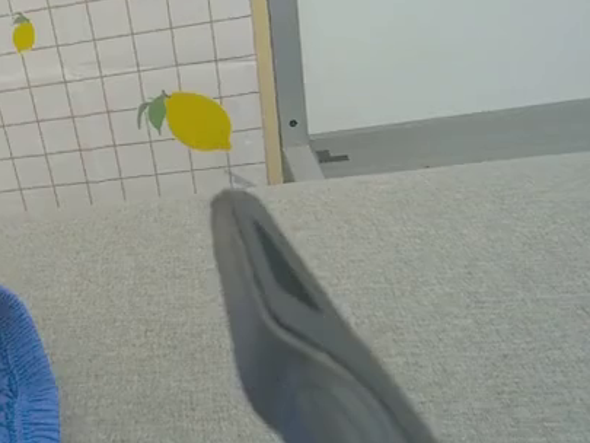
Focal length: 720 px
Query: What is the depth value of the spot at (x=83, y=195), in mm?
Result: Around 947mm.
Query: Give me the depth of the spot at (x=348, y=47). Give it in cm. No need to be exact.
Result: The depth is 105cm.
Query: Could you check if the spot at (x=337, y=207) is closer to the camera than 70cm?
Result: yep
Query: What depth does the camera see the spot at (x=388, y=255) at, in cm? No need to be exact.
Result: About 38cm from the camera.
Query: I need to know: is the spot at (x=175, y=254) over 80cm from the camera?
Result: nope
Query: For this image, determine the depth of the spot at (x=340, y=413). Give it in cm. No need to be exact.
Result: I'd estimate 8cm.
